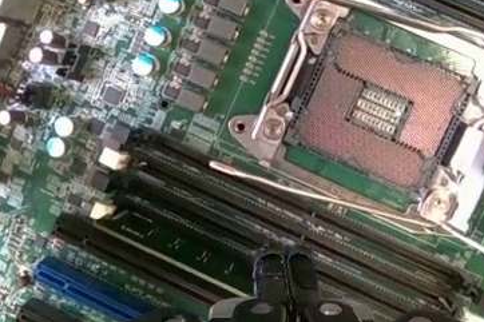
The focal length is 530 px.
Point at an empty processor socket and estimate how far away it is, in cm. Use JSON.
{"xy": [379, 110], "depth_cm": 20.6}
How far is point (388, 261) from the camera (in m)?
0.207
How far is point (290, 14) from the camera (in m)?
0.209
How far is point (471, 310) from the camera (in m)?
0.195
